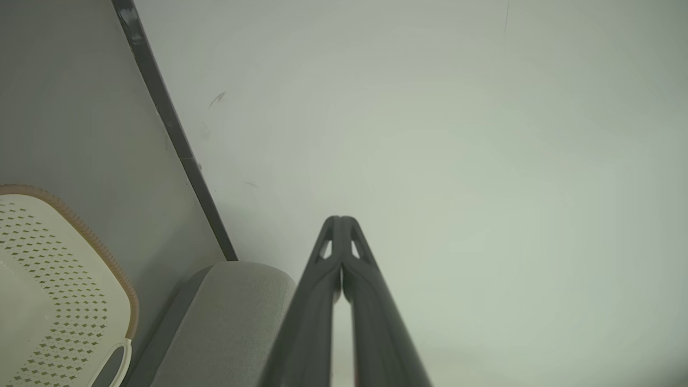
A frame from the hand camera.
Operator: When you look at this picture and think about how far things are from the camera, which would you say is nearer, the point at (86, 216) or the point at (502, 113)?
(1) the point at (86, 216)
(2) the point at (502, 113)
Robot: 1
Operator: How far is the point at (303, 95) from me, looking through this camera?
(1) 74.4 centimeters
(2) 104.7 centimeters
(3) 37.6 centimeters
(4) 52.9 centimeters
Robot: 1
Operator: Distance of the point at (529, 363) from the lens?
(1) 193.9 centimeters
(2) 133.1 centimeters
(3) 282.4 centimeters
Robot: 2
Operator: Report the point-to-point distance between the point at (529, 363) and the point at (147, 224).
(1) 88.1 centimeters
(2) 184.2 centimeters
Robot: 2
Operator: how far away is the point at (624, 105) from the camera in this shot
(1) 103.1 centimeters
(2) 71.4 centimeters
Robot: 2
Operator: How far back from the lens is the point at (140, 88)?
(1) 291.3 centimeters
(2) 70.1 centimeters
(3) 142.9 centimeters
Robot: 2
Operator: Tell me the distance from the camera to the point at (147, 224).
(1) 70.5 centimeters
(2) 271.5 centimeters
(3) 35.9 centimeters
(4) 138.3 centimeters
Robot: 1
